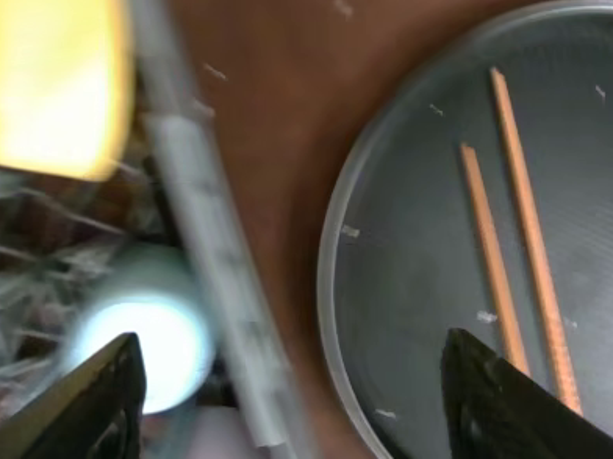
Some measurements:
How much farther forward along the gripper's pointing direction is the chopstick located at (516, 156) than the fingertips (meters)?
~0.251 meters

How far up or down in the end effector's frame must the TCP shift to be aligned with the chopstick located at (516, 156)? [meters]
down 0.068 meters

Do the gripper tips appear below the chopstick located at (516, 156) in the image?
yes

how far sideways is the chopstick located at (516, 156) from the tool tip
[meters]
right 0.152 meters

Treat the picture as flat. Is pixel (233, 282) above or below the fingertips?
above

